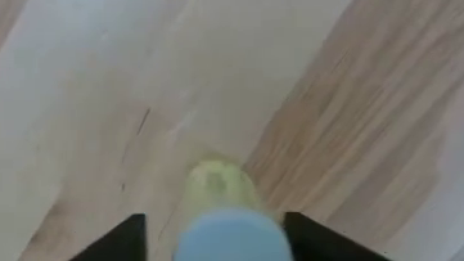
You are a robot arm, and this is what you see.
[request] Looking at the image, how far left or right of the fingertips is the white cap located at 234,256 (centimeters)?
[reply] The side offset from the fingertips to the white cap located at 234,256 works out to 0.1cm to the right.
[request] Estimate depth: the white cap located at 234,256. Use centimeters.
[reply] The picture puts the white cap located at 234,256 at a depth of 8.9cm.
